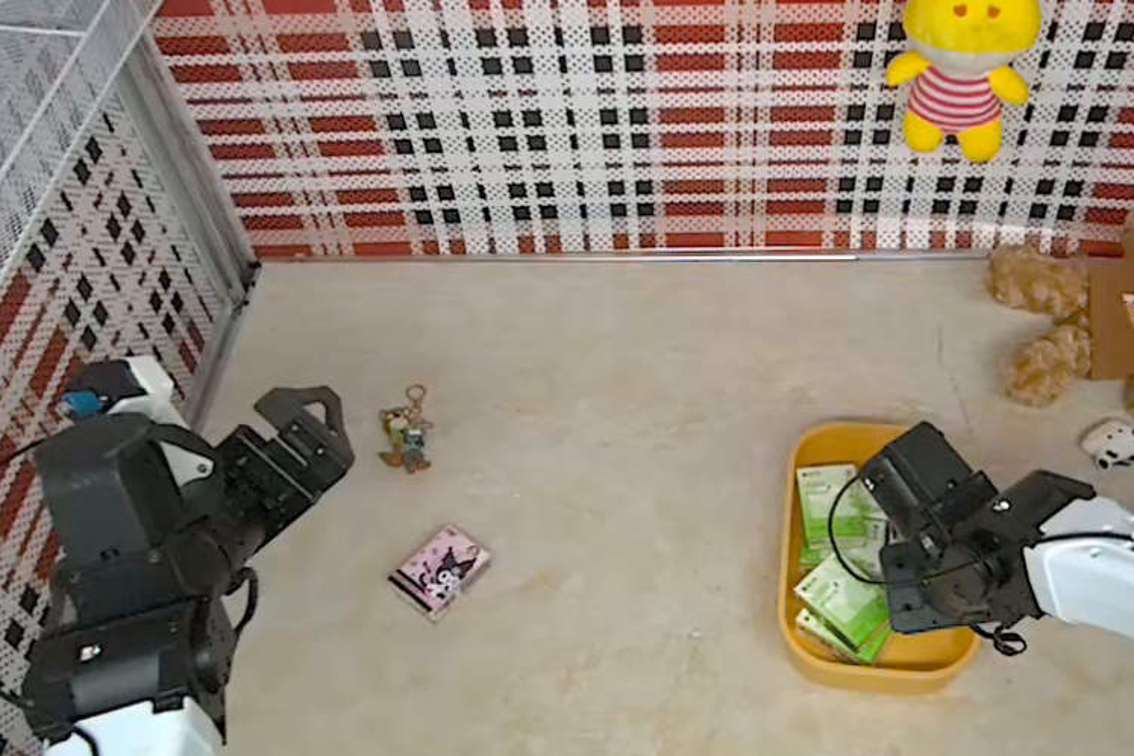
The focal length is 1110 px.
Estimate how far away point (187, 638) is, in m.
0.534
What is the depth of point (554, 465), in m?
1.077
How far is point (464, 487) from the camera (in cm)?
105.7
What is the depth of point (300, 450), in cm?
68.6
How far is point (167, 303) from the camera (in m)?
1.153
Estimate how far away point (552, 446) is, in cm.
109.5
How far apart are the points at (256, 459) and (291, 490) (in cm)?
2.7
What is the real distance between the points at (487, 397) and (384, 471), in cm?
12.5
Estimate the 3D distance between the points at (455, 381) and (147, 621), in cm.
61.2
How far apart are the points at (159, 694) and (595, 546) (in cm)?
52.5
